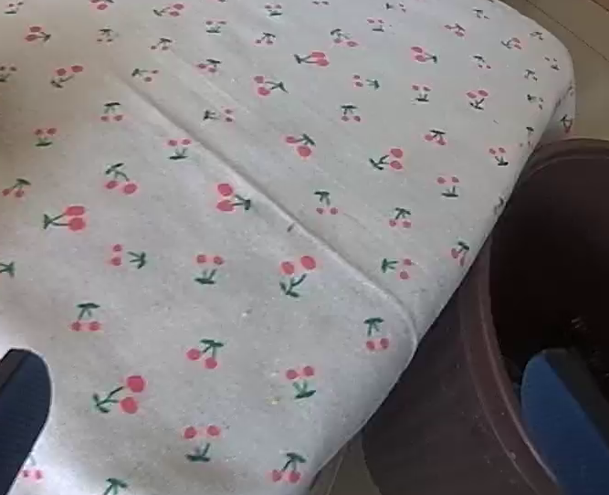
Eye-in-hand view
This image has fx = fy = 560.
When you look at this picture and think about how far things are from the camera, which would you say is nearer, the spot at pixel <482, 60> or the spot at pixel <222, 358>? the spot at pixel <222, 358>
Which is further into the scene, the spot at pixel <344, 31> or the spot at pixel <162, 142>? the spot at pixel <344, 31>
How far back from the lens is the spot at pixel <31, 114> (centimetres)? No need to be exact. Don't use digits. twenty-three centimetres
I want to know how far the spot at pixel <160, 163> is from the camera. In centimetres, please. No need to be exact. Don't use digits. twenty-three centimetres
